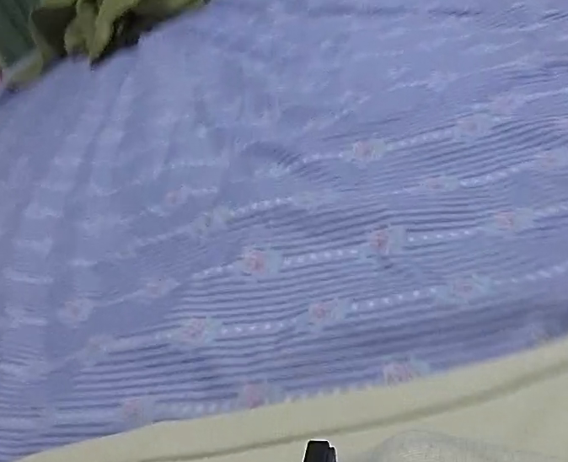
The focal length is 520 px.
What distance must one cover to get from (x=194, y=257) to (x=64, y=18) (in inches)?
43.39

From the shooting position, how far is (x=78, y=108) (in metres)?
0.794

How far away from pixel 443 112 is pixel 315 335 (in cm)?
23.3

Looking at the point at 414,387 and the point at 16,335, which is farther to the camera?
the point at 16,335

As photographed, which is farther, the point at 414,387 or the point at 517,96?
the point at 517,96

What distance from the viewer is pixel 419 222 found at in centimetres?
34.2

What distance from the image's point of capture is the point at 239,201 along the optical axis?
0.421 meters

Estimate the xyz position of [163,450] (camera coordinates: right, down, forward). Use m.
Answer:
(-0.075, 0.126, 0.283)

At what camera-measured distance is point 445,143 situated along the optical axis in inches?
15.36

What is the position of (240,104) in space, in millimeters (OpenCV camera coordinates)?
(-49, -137, 552)

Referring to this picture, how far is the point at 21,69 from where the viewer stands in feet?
4.420

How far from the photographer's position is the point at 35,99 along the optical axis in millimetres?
1061

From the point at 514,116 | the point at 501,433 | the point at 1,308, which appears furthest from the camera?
the point at 1,308

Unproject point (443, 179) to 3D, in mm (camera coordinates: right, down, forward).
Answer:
(114, -39, 362)

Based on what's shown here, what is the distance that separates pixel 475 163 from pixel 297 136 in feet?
0.542

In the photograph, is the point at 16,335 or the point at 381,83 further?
the point at 381,83

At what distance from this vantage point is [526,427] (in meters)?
0.223

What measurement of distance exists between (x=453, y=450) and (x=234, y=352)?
0.236 meters

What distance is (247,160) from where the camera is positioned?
463mm

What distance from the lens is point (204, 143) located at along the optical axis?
515 millimetres

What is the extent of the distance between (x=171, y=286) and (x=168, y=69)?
0.450m

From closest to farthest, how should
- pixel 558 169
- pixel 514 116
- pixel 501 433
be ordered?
pixel 501 433 → pixel 558 169 → pixel 514 116

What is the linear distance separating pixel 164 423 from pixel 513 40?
1.604ft
